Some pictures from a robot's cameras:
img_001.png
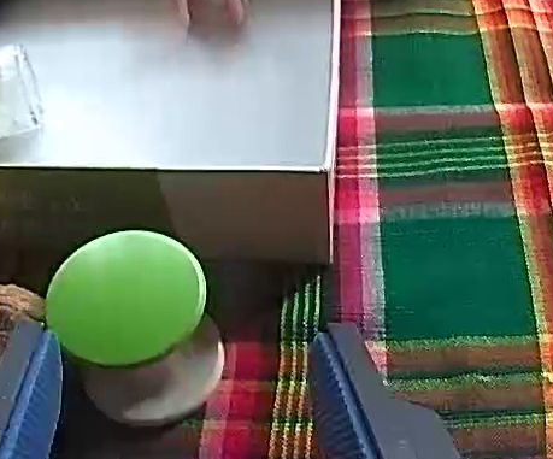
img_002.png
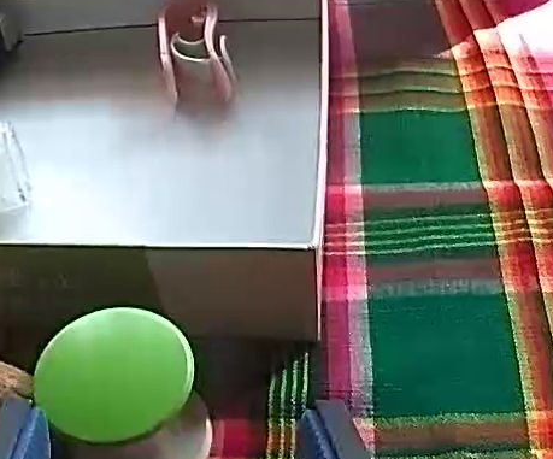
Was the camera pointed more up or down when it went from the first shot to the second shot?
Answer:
Up
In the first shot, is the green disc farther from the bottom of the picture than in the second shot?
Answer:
Yes
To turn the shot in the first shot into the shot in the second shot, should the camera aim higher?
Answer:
Yes
